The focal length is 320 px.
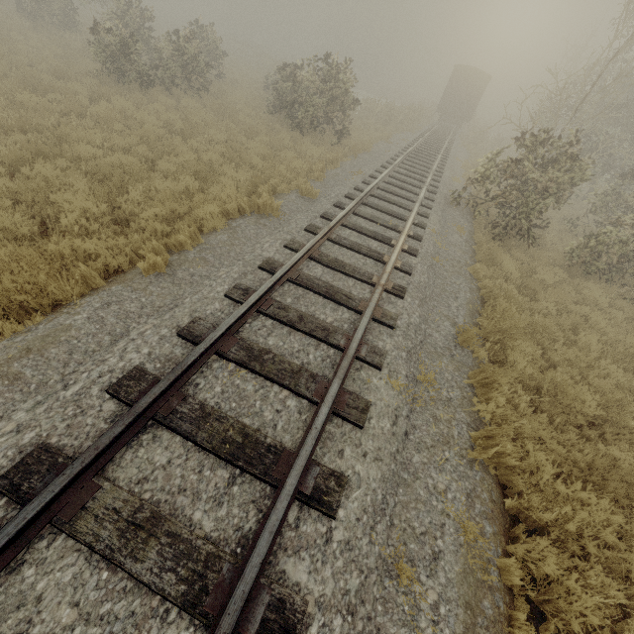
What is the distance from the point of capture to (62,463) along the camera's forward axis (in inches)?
101

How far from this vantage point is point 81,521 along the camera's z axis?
234 centimetres

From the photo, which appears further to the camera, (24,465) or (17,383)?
(17,383)

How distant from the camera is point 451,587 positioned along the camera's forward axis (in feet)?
9.16

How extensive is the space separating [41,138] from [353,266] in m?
8.71

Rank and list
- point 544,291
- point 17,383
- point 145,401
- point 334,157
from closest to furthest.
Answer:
point 145,401 < point 17,383 < point 544,291 < point 334,157

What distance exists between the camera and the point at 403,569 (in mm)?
2807

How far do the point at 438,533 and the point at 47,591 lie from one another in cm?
314

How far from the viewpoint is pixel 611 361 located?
22.7 ft

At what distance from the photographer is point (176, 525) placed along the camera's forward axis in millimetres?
2461

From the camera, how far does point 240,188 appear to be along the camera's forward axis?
8.51 m

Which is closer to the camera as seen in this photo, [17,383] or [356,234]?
[17,383]

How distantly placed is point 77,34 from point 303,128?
609 inches

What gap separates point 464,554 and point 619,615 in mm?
2187

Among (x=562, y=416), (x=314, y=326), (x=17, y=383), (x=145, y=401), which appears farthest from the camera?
(x=562, y=416)

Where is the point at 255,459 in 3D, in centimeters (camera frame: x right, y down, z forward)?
(-58, 134, 298)

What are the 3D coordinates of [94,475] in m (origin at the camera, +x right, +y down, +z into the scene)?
(-1.80, 1.29, 2.56)

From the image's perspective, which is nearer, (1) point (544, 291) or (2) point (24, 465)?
(2) point (24, 465)

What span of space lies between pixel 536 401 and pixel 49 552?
646cm

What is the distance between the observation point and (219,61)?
20016mm

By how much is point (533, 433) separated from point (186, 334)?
5062 mm

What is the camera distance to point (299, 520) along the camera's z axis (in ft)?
9.00

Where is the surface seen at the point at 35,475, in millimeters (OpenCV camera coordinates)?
(-2198, 1232, 2473)
